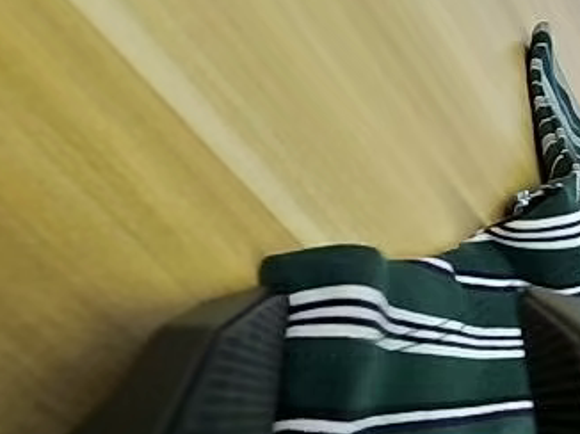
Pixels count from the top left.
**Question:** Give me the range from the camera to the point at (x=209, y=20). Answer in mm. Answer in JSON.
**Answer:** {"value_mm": 125}

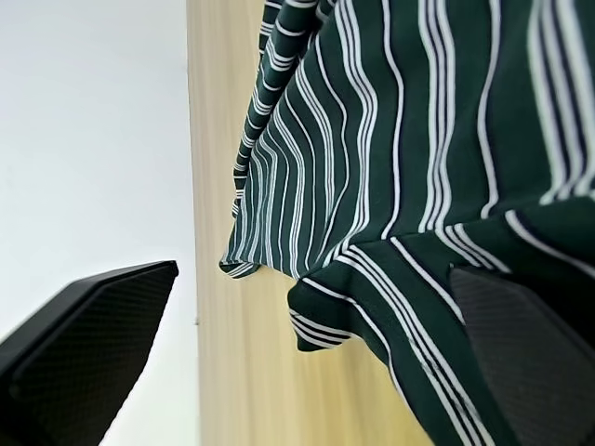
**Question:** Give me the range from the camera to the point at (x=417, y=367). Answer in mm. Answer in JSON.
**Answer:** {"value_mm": 89}

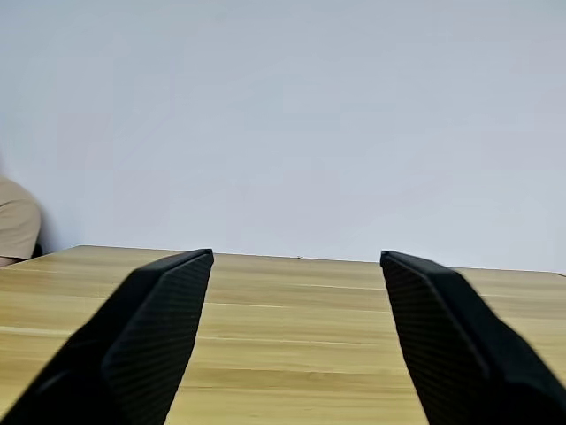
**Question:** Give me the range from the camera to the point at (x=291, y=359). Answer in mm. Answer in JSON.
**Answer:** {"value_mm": 372}

